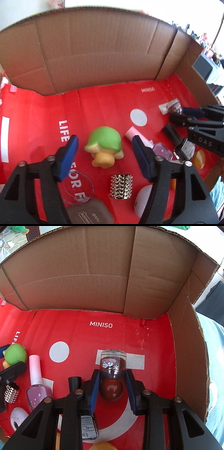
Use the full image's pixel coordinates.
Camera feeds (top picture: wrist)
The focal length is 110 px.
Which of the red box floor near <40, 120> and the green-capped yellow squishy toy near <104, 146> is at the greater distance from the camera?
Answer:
The red box floor
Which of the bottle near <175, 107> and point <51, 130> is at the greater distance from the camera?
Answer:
The bottle near <175, 107>
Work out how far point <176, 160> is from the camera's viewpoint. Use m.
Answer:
0.141 m
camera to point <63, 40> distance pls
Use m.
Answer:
0.096 m
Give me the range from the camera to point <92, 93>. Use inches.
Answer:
6.7 in
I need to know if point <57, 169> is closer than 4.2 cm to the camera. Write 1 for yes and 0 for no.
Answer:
0
